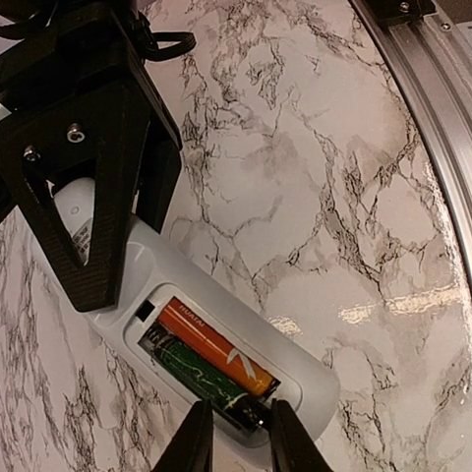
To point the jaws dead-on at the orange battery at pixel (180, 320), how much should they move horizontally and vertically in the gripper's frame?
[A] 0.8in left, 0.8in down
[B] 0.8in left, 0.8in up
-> [B] 0.8in left, 0.8in up
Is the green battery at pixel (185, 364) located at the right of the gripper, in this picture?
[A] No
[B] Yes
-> [A] No
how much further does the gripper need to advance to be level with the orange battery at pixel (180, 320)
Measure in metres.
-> 0.022m
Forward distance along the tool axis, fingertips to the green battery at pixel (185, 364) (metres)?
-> 0.013m
